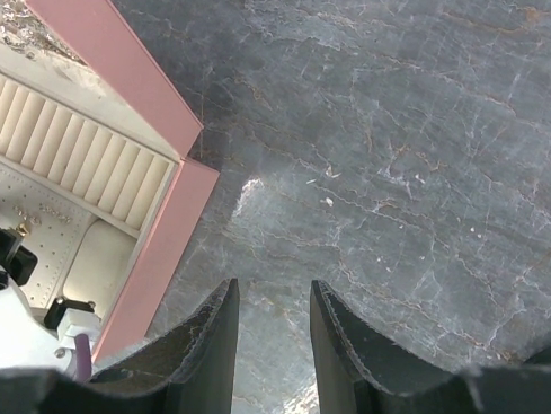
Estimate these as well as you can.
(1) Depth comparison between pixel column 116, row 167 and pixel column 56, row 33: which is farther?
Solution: pixel column 116, row 167
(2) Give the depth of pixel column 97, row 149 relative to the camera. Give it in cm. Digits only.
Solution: 34.9
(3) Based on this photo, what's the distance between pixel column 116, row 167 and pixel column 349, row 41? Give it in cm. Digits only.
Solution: 21.9
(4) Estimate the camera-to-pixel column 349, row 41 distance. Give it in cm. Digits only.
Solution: 37.9
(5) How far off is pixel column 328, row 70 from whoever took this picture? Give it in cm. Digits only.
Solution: 38.2
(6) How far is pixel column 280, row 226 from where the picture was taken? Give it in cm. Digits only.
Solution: 38.5
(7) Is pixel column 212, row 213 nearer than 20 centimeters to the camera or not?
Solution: no
